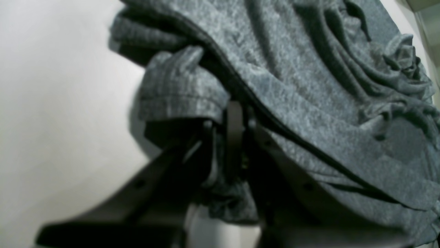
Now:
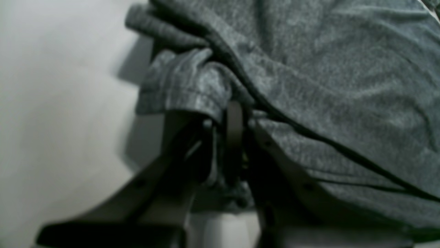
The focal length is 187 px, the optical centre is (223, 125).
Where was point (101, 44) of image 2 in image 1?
out of view
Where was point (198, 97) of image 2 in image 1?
moved
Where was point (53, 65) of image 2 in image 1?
out of view
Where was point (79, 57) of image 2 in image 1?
out of view
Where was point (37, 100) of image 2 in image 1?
out of view
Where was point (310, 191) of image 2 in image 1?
on the gripper
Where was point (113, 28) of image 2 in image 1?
out of view
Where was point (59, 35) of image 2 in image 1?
out of view
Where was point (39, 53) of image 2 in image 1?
out of view
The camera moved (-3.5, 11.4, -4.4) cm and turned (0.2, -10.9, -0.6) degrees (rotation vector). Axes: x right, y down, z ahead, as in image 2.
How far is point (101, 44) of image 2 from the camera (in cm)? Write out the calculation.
In image 1: out of view, so can't triangulate
Depth ≈ 11.7 cm
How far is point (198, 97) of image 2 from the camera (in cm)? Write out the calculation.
In image 1: it moved, so can't triangulate
Depth ≈ 9.3 cm
